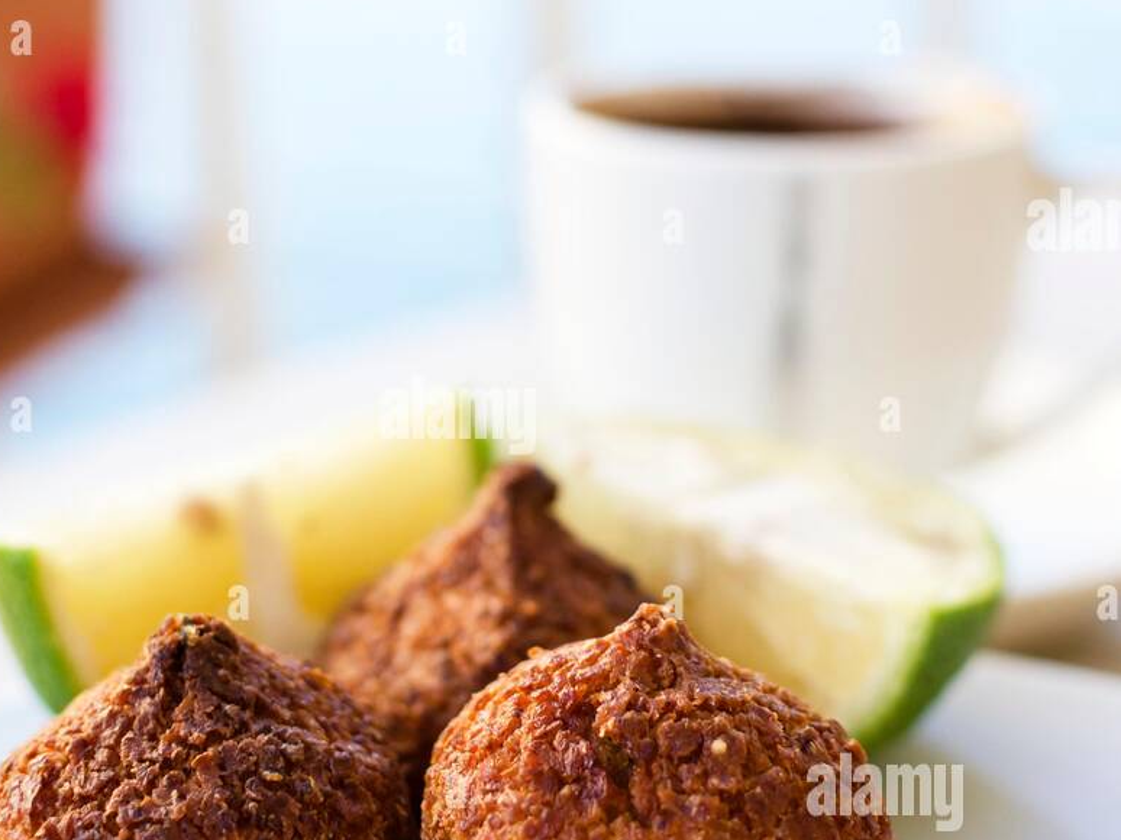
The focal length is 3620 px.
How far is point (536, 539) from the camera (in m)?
0.380
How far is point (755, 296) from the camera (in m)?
0.477
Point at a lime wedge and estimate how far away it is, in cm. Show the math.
Location: (226, 551)
Edges: (5, 623), (487, 458)
Size in pixels = √((487 - 5)² + (623 - 458)²) = 509 px
True size ≈ 5.8 cm
Distance from the camera = focal length × true size / size in pixels = 3620 × 5.8 / 509 = 41.2 cm
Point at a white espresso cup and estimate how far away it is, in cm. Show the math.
Location: (778, 255)
Edges: (527, 239), (1015, 271)
Size in pixels = √((1015 - 527)² + (271 - 239)²) = 489 px
True size ≈ 6.5 cm
Distance from the camera = focal length × true size / size in pixels = 3620 × 6.5 / 489 = 48.1 cm
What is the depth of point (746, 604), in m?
0.405
